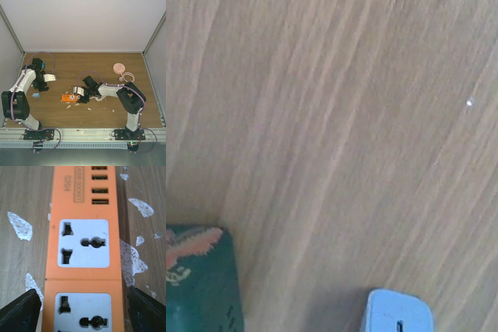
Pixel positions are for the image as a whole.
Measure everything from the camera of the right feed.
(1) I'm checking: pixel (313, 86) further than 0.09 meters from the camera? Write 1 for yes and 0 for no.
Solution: 1
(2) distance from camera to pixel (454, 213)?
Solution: about 0.196 meters
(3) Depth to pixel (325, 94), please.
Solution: about 0.182 meters
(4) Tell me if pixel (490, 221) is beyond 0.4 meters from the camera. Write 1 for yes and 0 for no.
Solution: 0
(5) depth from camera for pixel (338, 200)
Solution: about 0.199 meters
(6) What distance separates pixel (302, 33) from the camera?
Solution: about 0.173 meters
